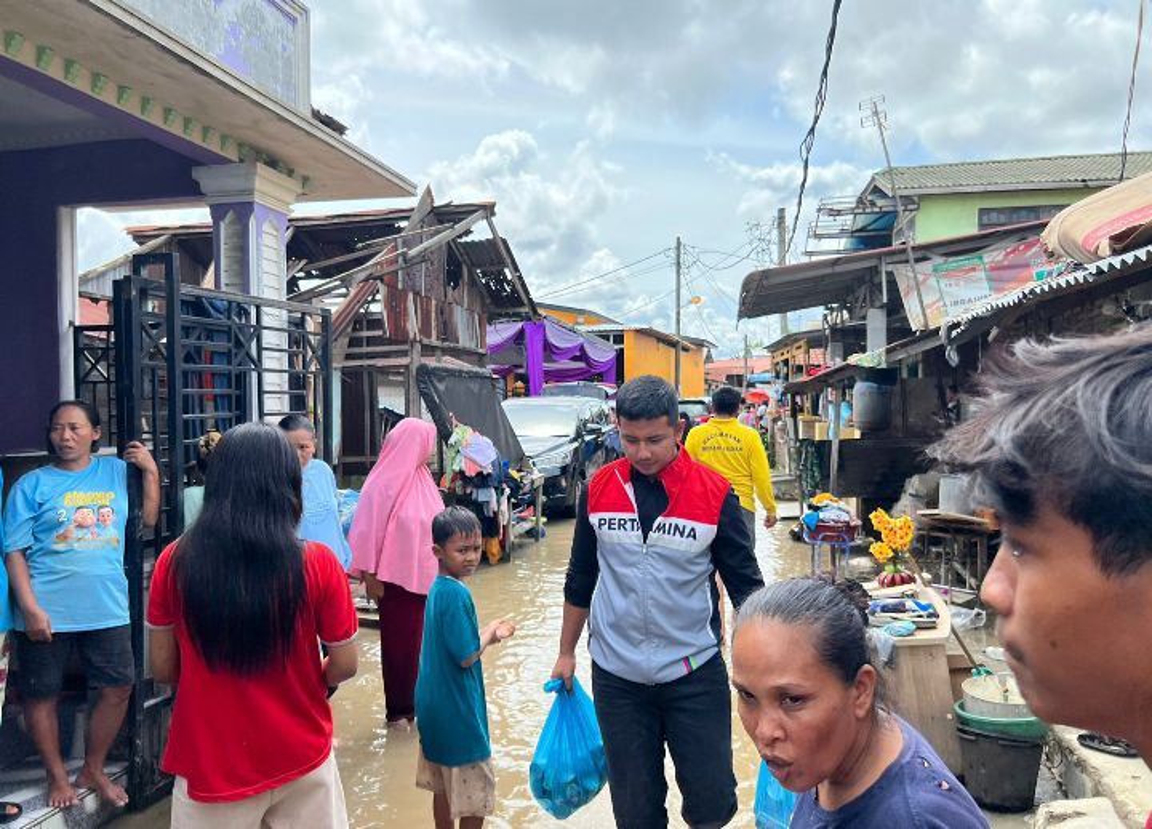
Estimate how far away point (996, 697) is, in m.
4.062
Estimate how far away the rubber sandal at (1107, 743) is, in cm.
386.2
